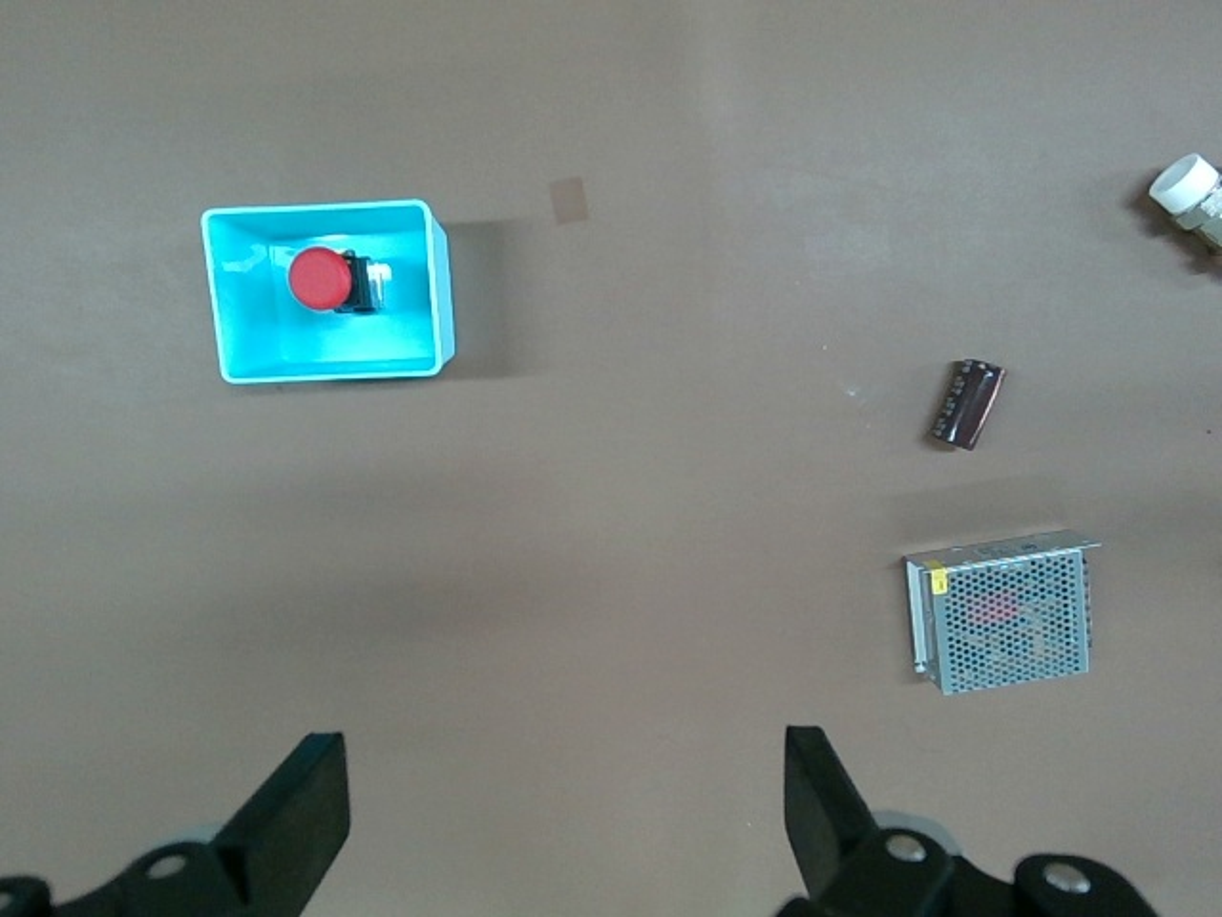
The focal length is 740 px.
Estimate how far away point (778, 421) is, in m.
0.547
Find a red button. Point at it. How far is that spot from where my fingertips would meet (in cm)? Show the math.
Where the fingertips would meet: pixel (570, 746), depth ≈ 16.4 cm
Red button: pixel (319, 277), depth ≈ 45.4 cm
Ahead = object depth − fingertip depth = 45.4 − 16.4 = 29.0 cm
Right of the fingertips ≈ -17.3 cm
Down from the fingertips ≈ -17.8 cm
Total distance = √(ahead² + right² + down²) = √(29.0² + (-17.3)² + (-17.8)²) = 38.2 cm
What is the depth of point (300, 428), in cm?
55.1
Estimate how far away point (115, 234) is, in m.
0.527
